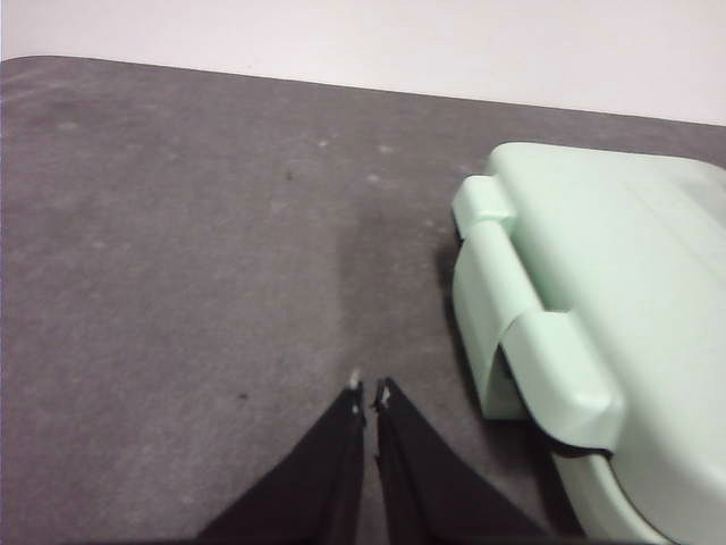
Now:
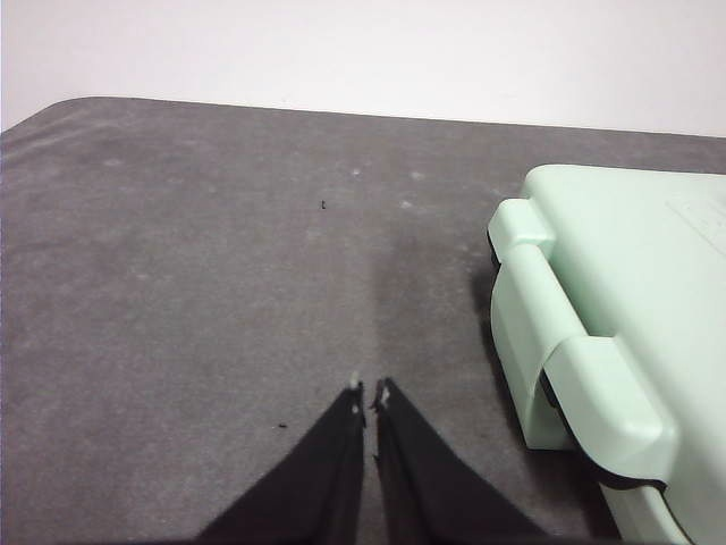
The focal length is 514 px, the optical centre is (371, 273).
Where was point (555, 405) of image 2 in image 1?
[510, 378]
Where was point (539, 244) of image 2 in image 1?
[501, 221]
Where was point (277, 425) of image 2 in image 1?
[237, 395]
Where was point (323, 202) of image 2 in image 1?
[289, 173]
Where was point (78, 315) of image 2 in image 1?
[31, 282]
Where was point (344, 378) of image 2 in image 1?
[307, 351]
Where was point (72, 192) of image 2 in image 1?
[23, 155]
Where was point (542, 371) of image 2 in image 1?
[499, 345]
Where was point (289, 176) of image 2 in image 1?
[255, 145]
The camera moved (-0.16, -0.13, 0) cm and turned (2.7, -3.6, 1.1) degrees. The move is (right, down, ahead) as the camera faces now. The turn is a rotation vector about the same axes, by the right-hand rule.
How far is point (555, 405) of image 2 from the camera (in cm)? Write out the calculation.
In image 1: (510, 378)
Lens distortion: small
Corrected for the turn = (510, 378) rotated by (-2.7, 3.6, -1.1) degrees = (549, 403)
Parallax in x = 549 - 555 = -6 px, too small to triangulate
Depth ≈ 20.4 cm
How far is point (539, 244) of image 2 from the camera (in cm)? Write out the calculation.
In image 1: (501, 221)
Lens distortion: small
Corrected for the turn = (501, 221) rotated by (-2.7, 3.6, -1.1) degrees = (535, 242)
Parallax in x = 535 - 539 = -4 px, too small to triangulate
Depth ≈ 27.1 cm
